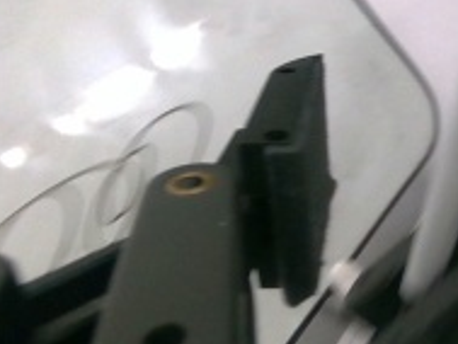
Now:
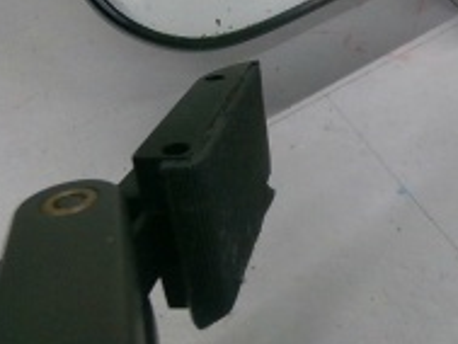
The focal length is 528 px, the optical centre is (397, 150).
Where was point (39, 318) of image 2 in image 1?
on the gripper
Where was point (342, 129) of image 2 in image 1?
out of view
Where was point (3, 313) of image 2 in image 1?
on the gripper
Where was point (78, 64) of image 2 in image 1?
out of view
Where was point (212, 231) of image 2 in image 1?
on the gripper
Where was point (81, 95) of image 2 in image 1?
out of view
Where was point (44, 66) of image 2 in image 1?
out of view
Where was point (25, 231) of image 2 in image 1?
on the gripper
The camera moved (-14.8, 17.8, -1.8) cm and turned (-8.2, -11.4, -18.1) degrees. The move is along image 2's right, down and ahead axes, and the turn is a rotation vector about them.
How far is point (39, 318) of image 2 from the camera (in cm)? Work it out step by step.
Same point in image 1: it moves with the camera, so can't triangulate
Depth ≈ 5.7 cm
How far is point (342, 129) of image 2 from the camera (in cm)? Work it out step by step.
Same point in image 1: out of view, so can't triangulate
Depth ≈ 16.9 cm
